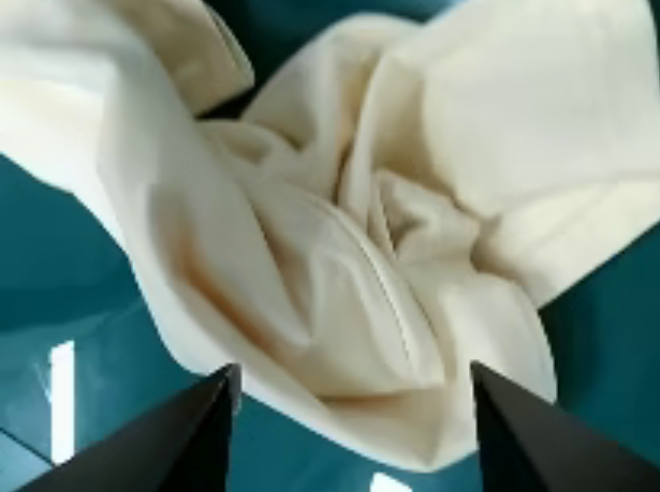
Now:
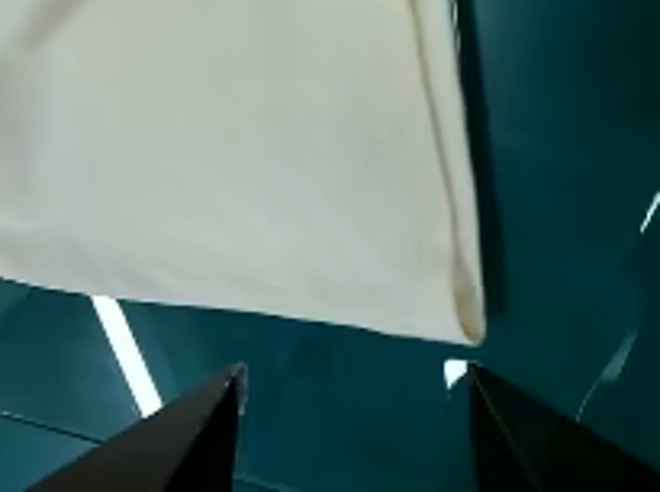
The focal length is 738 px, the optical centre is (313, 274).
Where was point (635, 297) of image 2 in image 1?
out of view
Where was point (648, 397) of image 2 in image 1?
out of view
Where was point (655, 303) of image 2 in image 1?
out of view
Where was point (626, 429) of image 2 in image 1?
out of view
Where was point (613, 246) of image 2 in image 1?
out of view
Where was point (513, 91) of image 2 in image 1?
out of view
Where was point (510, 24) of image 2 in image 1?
out of view
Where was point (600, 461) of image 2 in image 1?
on the gripper
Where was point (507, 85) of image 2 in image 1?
out of view
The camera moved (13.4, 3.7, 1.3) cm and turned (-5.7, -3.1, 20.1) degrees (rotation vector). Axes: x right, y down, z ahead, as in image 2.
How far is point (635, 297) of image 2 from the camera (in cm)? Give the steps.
Same point in image 1: out of view, so can't triangulate
Estimated depth ≈ 24.4 cm
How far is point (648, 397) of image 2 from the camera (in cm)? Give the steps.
Same point in image 1: out of view, so can't triangulate
Estimated depth ≈ 26.3 cm
